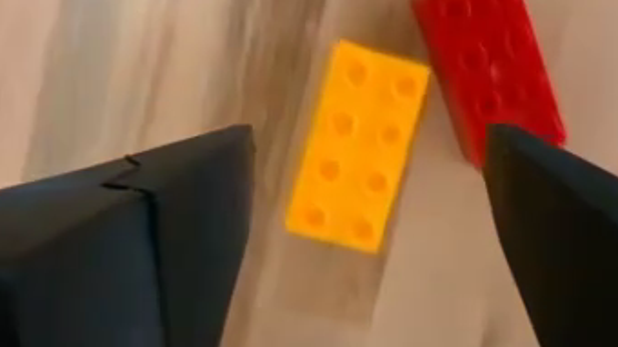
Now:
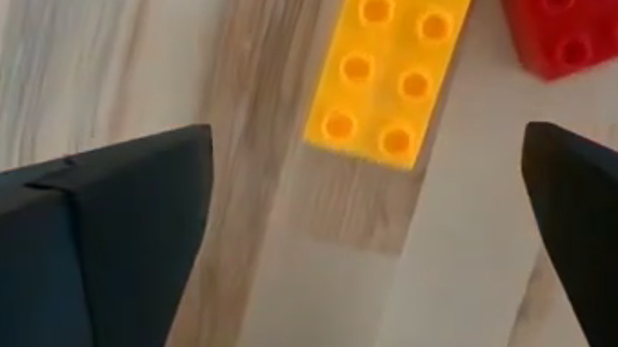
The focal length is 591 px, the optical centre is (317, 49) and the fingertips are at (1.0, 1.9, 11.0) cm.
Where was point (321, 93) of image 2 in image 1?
[300, 190]
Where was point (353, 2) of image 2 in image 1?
[324, 117]
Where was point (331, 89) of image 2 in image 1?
[308, 187]
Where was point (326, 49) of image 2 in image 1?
[302, 155]
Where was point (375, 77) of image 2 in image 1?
[344, 176]
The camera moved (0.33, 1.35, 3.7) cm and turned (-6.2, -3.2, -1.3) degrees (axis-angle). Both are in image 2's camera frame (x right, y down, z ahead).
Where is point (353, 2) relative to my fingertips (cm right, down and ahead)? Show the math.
Match in image 1: (324, 117)
Lens distortion: small
Without the rotation = (324, 117) rotated by (6.2, 3.2, 1.3) degrees = (356, 53)
Shift in y = 53 - 2 = 51 px
Pixels from centre = 53 - 49 = 4 px
Depth = (focal length · move down - pixels from centre · move ahead) / shift = (591 · 1.35 - 4 · 3.7) / 51 = (797.85 - 14.8) / 51 = 783.05 / 51 = 15.4 cm
Right of the camera = (x - centre x) · depth / focal length = (353 - 317) · 15.4 / 591 = 0.9 cm
Down from the camera = (y - centre y) · depth / focal length = (2 - 49) · 15.4 / 591 = -1.2 cm
Offset = (right, down, depth) - fingertips = (0.9, -1.2, 15.4) - (1.0, 1.9, 11.0) = (-0.1, -3.1, 4.4) cm
Between the fingers? no
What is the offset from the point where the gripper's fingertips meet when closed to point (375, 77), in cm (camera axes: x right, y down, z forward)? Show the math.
Match in image 1: (344, 176)
Lens distortion: small
Without the rotation = (344, 176) rotated by (6.2, 3.2, 1.3) degrees = (374, 112)
Shift in y = 112 - 77 = 35 px
Pixels from centre = 112 - 49 = 63 px
Depth = (focal length · move down - pixels from centre · move ahead) / shift = (591 · 1.35 - 63 · 3.7) / 35 = (797.85 - 233.1) / 35 = 564.75 / 35 = 16.1 cm
Right of the camera = (x - centre x) · depth / focal length = (375 - 317) · 16.1 / 591 = 1.6 cm
Down from the camera = (y - centre y) · depth / focal length = (77 - 49) · 16.1 / 591 = 0.8 cm
Offset = (right, down, depth) - fingertips = (1.6, 0.8, 16.1) - (1.0, 1.9, 11.0) = (0.6, -1.1, 5.1) cm
Between the fingers? no
